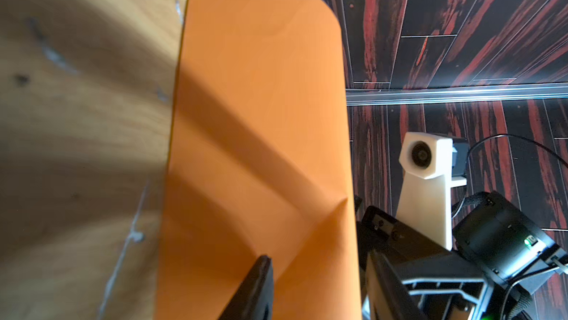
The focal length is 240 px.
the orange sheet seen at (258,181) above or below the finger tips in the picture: above
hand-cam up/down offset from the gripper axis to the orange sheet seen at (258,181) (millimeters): 22 up
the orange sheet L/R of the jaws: left
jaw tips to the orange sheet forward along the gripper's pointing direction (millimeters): 20
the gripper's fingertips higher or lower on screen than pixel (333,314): higher
